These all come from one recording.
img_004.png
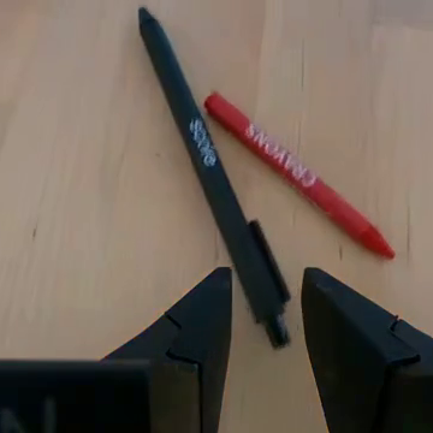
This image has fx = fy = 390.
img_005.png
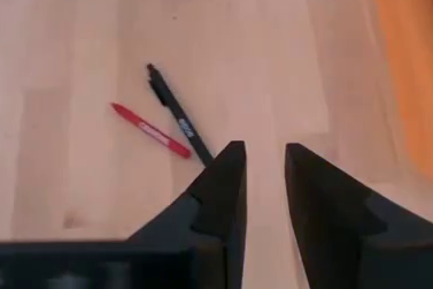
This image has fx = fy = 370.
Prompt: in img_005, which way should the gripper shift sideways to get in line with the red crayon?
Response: left

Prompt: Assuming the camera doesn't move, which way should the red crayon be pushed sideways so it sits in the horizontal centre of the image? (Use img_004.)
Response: left

